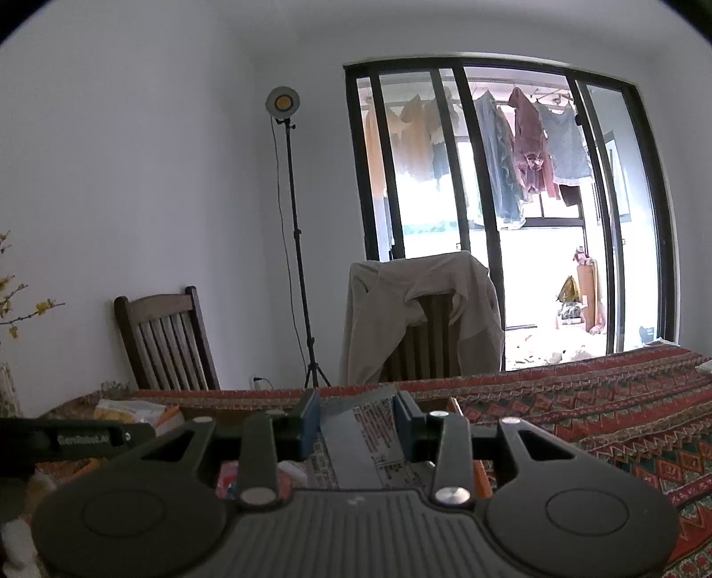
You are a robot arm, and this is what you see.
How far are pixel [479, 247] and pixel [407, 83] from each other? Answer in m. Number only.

1.235

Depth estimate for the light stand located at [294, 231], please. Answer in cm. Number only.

162.1

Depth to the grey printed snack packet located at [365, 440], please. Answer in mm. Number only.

120

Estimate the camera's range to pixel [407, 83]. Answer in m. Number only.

1.809

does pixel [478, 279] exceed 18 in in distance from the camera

yes

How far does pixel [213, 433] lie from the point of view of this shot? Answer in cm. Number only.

8.0

